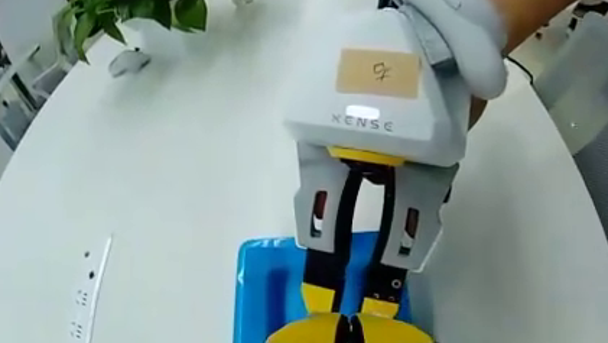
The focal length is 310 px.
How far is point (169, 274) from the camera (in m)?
0.259
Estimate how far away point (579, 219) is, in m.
0.258
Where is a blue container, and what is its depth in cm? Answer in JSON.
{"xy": [272, 262], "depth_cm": 24.1}
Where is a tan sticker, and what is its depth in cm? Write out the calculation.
Location: (377, 73)
Endpoints: (339, 70), (418, 76)
Apparent size = √((418 - 339)² + (76 - 70)²) = 79 px
Actual size ≈ 2.5 cm
Depth = focal length × actual size / apparent size = 310 × 2.5 / 79 = 9.8 cm
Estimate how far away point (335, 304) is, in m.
0.169
